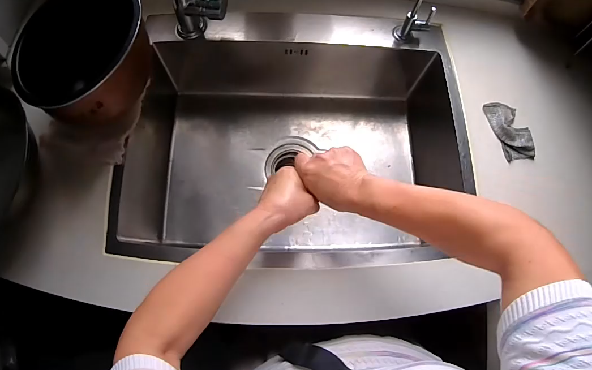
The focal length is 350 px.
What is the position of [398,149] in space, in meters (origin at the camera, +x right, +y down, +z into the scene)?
(0.222, -0.074, 0.731)

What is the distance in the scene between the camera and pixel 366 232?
0.685 m

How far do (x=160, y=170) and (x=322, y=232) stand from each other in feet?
1.132

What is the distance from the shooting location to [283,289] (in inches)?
19.14

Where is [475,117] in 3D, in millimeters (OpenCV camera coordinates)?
(317, -111, 552)

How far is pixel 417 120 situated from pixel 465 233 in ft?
1.416

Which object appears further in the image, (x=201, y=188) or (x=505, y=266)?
(x=201, y=188)

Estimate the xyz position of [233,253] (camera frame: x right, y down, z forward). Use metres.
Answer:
(-0.067, 0.075, 0.370)

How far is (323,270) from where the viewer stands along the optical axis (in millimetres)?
493

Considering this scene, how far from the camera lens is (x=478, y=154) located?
0.541 meters

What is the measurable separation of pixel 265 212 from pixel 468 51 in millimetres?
501

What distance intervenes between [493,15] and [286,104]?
50.0 cm

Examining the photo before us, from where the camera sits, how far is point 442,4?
1.941 ft

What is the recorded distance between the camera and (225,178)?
0.688 meters

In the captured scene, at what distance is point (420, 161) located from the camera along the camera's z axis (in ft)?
2.254

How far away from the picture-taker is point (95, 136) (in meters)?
0.499

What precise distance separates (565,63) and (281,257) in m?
0.747

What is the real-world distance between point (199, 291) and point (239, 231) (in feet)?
0.268

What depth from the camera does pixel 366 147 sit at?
72.9 centimetres
